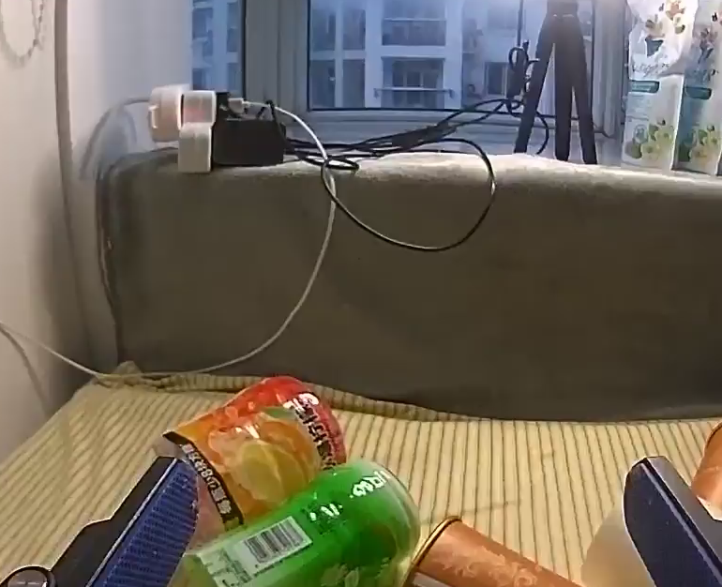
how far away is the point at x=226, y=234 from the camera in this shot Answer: 50.4 cm
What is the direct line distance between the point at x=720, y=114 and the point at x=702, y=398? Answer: 33.3 cm
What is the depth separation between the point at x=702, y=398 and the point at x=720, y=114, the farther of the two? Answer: 7.7 cm
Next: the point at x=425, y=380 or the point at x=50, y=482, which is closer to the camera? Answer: the point at x=50, y=482
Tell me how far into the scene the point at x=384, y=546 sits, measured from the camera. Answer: 28.0 cm
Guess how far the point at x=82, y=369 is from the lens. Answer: 56.9 cm
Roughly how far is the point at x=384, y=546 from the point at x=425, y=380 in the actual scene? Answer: 23.6 cm
